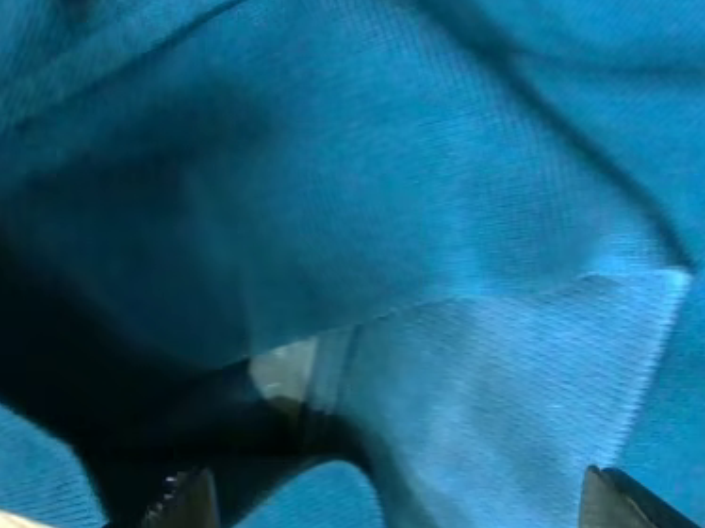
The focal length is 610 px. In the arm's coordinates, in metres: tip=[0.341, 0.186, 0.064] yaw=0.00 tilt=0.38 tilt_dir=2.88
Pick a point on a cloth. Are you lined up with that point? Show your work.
Cloth: at (487, 157)
Where the gripper would land: (489, 363)
Offset right in the picture ≈ -0.003 m
Offset up in the picture ≈ 0.045 m
Picture right, in the arm's axes = (cos(yaw), sin(yaw)) = (cos(0.00), sin(0.00)) = (1.000, 0.000)
Picture up, in the arm's axes = (-sin(yaw), cos(yaw)) = (0.000, 1.000)
Move = offset right × picture right + offset up × picture up = -0.003 × (1.000, 0.000) + 0.045 × (0.000, 1.000) = (-0.003, 0.045) m
New position = tip + move = (0.341, 0.186) + (-0.003, 0.045) = (0.338, 0.231) m
Length of the move = √((-0.003)² + 0.045²) = 0.045 m
Lined up (within 0.02 m)? 0.045 ≥ 0.02, so no
